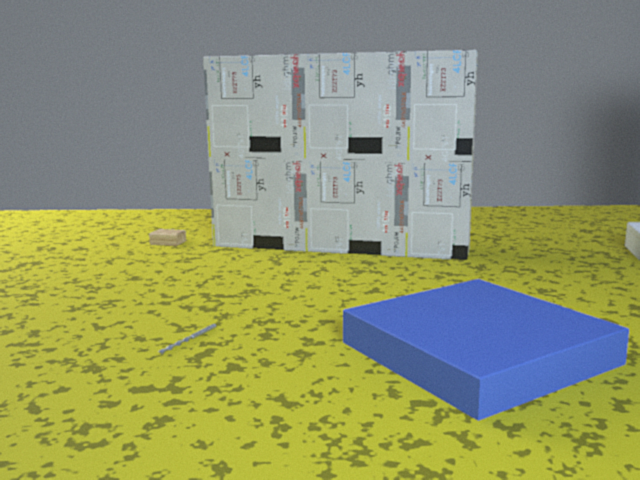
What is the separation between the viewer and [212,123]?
681 mm

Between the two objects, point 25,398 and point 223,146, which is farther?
point 223,146

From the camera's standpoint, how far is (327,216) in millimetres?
672

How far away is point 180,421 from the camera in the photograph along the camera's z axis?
1.119 ft

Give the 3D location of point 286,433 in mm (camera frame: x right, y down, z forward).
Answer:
(-17, 99, 328)

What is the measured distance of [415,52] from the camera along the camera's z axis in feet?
2.010

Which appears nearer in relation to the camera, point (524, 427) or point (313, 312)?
point (524, 427)

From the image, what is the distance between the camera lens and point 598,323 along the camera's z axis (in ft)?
1.326

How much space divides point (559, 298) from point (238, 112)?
0.364 meters

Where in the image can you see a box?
[484,344]

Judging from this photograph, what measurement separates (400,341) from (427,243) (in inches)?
11.00

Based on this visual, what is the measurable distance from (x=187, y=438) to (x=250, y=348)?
115mm

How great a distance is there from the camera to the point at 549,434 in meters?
0.324

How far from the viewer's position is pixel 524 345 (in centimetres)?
37.2

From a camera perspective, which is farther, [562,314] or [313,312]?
[313,312]

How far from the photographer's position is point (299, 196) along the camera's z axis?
2.215ft

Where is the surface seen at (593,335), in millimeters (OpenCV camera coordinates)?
(164, 57, 385)

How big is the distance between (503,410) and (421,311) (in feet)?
0.325
